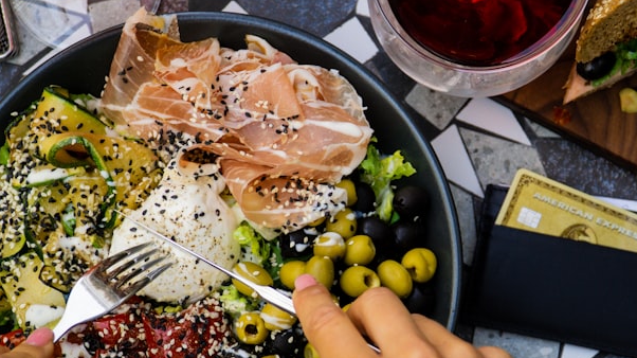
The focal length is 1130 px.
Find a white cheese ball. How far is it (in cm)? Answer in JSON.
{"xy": [187, 228], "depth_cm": 54.7}
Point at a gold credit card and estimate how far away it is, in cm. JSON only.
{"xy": [578, 216], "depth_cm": 57.1}
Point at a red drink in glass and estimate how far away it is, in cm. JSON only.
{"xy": [476, 0], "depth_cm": 53.5}
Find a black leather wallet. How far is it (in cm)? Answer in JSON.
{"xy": [566, 288], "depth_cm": 56.6}
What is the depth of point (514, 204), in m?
0.57
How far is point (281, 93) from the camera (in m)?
0.54
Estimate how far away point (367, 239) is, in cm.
54.7
